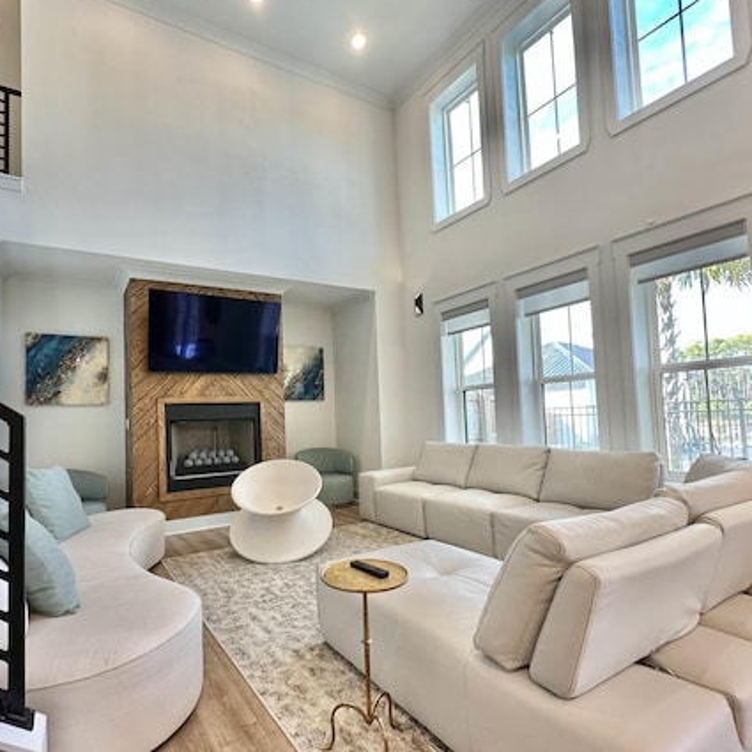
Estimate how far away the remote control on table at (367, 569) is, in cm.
175.4
